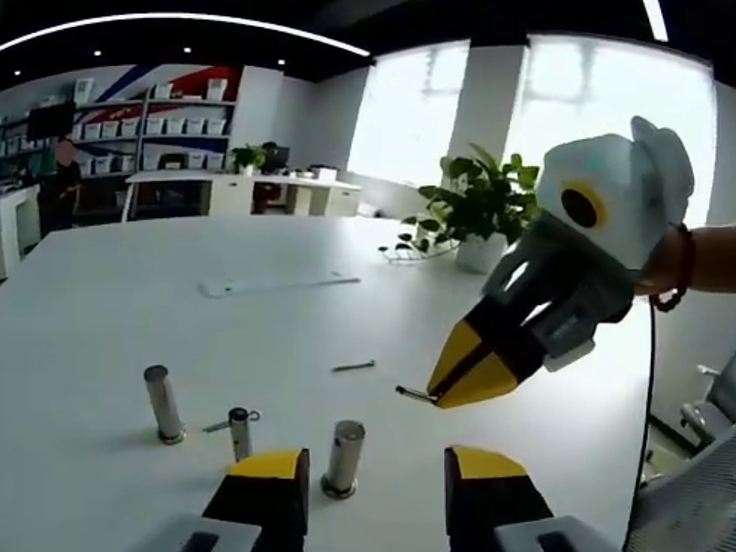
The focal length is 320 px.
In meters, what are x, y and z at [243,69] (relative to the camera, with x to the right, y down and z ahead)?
(-2.097, -3.592, 4.268)

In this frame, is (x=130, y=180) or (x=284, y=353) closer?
(x=284, y=353)

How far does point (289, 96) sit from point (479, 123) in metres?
3.82

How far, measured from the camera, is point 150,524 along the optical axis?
0.390 feet

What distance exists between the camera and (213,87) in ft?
13.24

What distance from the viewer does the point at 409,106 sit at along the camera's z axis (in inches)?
138.64

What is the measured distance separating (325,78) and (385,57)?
1.57 metres

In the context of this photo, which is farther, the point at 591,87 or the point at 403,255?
the point at 591,87

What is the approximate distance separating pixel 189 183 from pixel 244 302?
4.35 meters

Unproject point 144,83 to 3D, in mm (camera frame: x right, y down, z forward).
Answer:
(-3533, -3234, 3408)

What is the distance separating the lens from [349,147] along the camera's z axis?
174.81 inches

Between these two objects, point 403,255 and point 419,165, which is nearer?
point 403,255

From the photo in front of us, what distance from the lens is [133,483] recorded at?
14.2cm

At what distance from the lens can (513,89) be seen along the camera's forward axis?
2300mm

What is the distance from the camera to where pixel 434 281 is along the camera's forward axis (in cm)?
70.9

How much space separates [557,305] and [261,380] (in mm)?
269

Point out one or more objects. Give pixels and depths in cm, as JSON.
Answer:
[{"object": "loose cotter pin", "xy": [353, 367], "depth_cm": 34.8}]

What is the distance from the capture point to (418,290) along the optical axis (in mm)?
630
